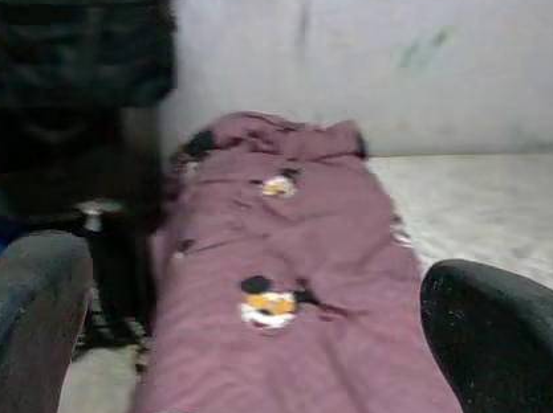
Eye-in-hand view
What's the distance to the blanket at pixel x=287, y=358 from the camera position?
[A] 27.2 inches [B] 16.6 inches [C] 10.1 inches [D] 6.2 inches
[A] 27.2 inches
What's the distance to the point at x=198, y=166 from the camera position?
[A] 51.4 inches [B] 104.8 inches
[A] 51.4 inches
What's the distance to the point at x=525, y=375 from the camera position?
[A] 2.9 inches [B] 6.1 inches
[A] 2.9 inches
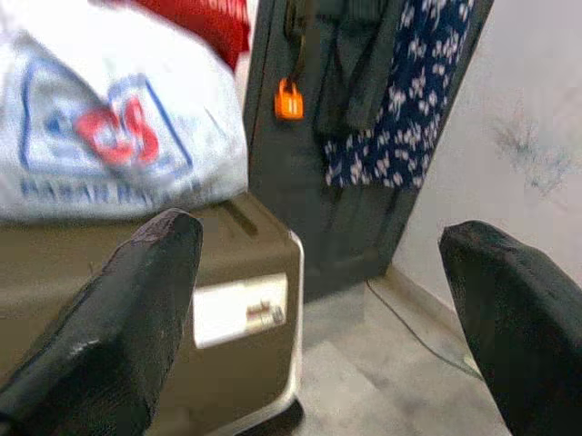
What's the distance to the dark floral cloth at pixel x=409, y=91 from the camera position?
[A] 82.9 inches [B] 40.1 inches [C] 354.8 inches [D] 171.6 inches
[B] 40.1 inches
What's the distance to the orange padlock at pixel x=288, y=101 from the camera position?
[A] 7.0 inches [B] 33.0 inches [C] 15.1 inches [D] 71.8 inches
[B] 33.0 inches
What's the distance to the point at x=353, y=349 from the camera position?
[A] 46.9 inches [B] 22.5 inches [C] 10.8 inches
[A] 46.9 inches
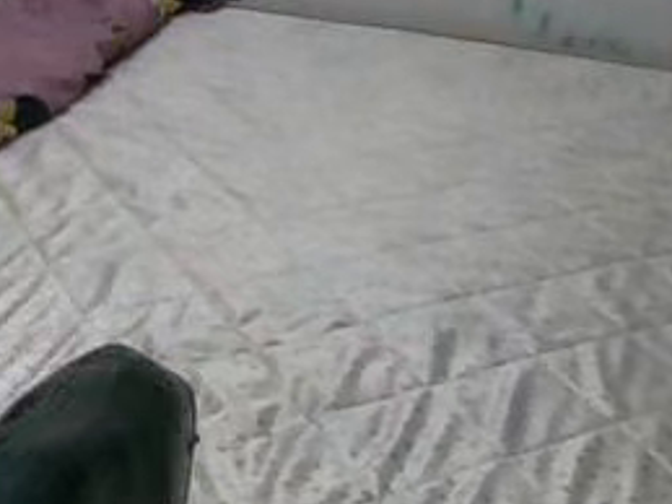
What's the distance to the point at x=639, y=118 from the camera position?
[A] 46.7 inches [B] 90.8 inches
[A] 46.7 inches
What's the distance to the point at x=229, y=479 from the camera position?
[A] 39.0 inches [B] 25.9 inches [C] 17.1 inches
[B] 25.9 inches
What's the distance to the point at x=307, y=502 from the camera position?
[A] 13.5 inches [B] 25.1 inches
[B] 25.1 inches
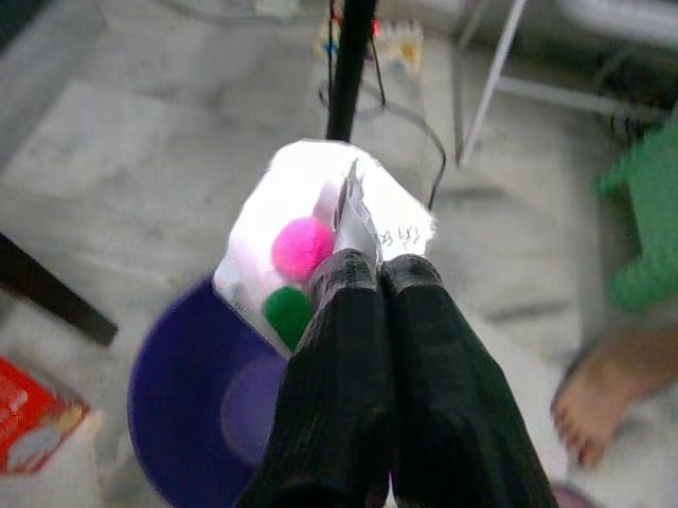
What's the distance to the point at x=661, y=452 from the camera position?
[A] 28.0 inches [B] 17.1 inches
[A] 28.0 inches
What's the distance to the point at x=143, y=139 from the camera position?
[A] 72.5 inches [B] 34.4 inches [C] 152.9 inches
[B] 34.4 inches
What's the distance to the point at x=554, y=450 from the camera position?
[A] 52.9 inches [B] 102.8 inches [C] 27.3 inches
[C] 27.3 inches
